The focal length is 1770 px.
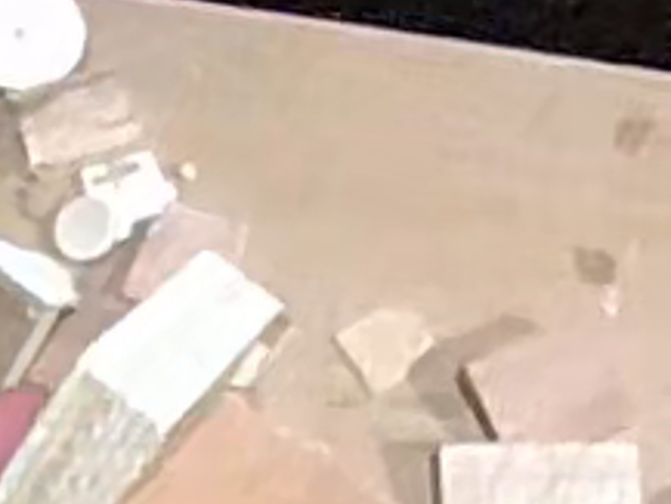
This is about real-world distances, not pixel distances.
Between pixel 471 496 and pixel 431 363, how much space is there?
6.6 centimetres

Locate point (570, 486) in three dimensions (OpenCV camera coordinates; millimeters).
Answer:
(99, 98, 745)

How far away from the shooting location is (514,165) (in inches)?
32.05

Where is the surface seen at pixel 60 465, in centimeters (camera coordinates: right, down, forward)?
(-4.2, 3.3, 27.7)

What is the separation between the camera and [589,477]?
747 millimetres

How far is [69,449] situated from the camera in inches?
10.86

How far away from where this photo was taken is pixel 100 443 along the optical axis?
274 mm

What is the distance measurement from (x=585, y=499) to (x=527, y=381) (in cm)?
5.8

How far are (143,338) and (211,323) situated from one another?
19 millimetres

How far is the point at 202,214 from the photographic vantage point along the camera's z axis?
2.612 ft

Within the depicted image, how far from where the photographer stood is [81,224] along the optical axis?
80.2 cm

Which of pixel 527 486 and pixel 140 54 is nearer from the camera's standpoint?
pixel 527 486

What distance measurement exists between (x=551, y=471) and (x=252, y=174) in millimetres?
191

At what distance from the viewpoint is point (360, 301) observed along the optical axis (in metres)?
0.786

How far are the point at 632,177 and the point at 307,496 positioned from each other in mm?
513

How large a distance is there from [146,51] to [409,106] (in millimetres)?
125

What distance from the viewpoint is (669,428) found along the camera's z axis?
76.2cm

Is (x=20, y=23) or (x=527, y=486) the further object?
(x=20, y=23)

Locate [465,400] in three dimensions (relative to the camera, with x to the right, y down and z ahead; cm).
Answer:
(5.6, 6.4, 77.0)

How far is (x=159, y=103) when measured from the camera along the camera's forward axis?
2.693ft
